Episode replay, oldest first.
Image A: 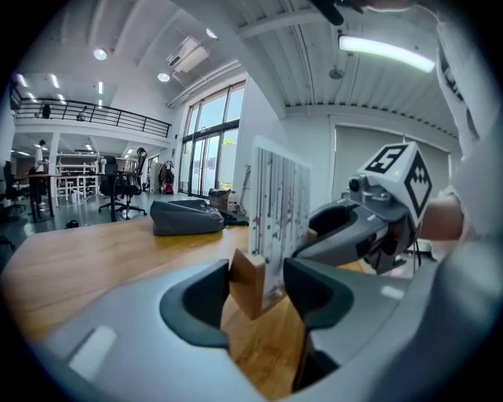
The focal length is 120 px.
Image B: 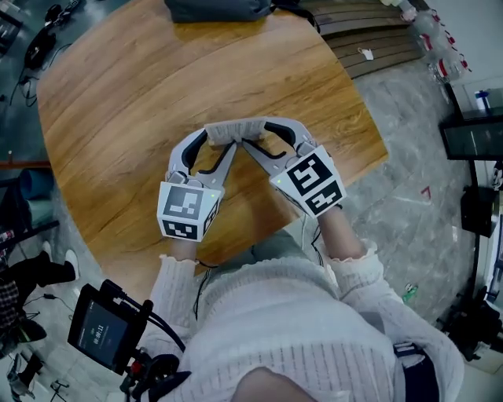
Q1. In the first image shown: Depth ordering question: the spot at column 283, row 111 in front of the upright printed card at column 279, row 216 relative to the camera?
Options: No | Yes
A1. No

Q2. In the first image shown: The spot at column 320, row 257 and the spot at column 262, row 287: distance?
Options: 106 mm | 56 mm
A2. 56 mm

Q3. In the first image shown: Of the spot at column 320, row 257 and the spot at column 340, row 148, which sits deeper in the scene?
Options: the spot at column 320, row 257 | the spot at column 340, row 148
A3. the spot at column 340, row 148

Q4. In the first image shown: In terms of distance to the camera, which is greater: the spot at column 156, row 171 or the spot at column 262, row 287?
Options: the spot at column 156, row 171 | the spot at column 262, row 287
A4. the spot at column 156, row 171

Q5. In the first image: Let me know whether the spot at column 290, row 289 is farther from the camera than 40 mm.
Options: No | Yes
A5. Yes

